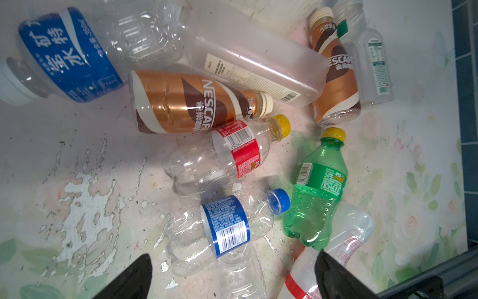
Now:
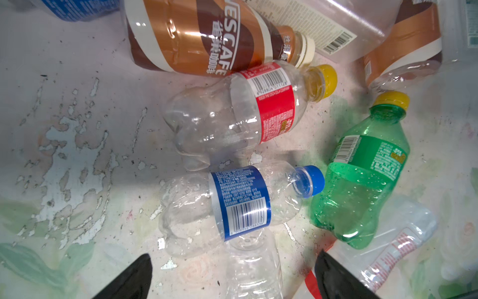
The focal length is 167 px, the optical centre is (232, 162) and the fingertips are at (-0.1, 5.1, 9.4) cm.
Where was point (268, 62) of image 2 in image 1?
[238, 120]
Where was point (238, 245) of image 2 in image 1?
[228, 259]
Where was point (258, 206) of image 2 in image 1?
[239, 228]
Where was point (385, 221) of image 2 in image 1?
[339, 226]
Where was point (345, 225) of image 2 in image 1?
[306, 234]
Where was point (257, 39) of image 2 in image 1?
[229, 105]
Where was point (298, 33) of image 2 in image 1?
[259, 93]
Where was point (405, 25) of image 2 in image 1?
[333, 84]
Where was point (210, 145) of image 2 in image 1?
[201, 186]
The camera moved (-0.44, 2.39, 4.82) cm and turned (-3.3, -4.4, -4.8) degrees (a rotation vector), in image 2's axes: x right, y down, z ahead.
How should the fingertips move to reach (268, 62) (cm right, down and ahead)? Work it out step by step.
In image 1: (238, 120)
Lens distortion: small
Without the rotation = (238, 120) rotated by (3.3, 4.4, 4.8) degrees = (255, 111)
Disparity in y = 111 − 62 = 49 px
Pixels from centre = 111 − 162 = -51 px
Depth = (focal length × move down − pixels from centre × move ahead) / disparity = (167 × 2.39 − (-51) × 4.82) / 49 = (399.13 − (-245.82)) / 49 = 644.95 / 49 = 13.2 cm
Right of the camera ≈ 2.8 cm
Down from the camera ≈ -7.4 cm
From the fingertips = (right, down, depth) − fingertips = (2.8, -7.4, 13.2) − (-0.1, 5.1, 9.4) = (2.9, -12.5, 3.8) cm
Between the fingers? no
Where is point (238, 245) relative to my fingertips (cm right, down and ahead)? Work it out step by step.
In image 1: (228, 259)
Lens distortion: small
Without the rotation = (228, 259) rotated by (3.3, 4.4, 4.8) degrees = (233, 246)
Disparity in x = 233 − 238 = -5 px, too small to triangulate
Depth by eye ≈ 17.8 cm
Right of the camera ≈ 0.7 cm
Down from the camera ≈ 8.1 cm
From the fingertips = (right, down, depth) − fingertips = (0.7, 8.1, 17.8) − (-0.1, 5.1, 9.4) = (0.8, 3.0, 8.4) cm
Between the fingers? no
